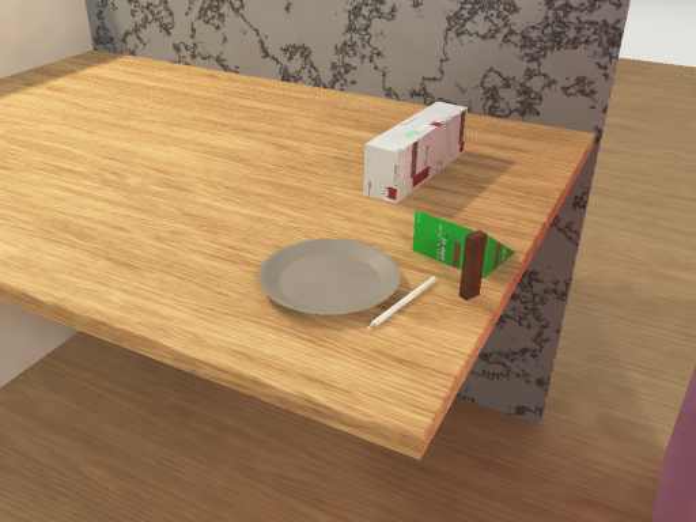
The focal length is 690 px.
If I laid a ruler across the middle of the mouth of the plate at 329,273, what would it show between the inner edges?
about 17 cm

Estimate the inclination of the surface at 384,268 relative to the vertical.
about 64°

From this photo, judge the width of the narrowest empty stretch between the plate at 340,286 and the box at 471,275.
about 8 cm

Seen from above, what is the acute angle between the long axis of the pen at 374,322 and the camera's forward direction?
about 39°

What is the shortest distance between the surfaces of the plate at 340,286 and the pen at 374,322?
about 1 cm

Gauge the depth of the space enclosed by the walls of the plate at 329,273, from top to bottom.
about 1 cm

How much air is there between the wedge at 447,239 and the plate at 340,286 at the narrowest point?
about 5 cm

